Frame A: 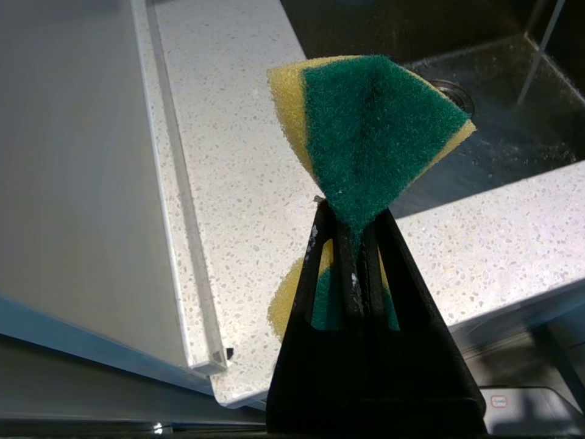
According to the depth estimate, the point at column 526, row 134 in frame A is 25.8 inches from the camera.
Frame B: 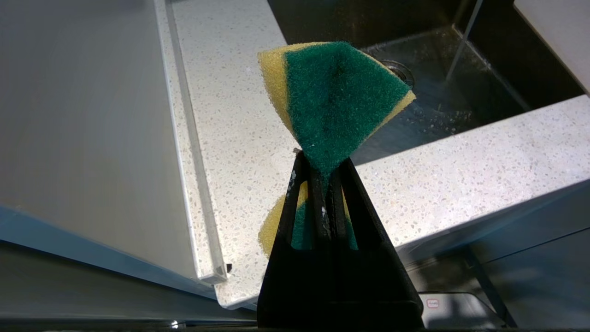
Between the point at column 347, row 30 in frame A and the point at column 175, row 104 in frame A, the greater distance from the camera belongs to the point at column 347, row 30 in frame A.
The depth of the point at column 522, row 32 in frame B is 24.7 inches.
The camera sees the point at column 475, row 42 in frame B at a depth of 29.1 inches.
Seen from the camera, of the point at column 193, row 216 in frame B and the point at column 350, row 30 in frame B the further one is the point at column 350, row 30 in frame B.
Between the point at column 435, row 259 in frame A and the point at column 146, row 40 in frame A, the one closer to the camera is the point at column 435, row 259 in frame A.
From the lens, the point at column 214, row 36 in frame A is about 19.7 inches away.
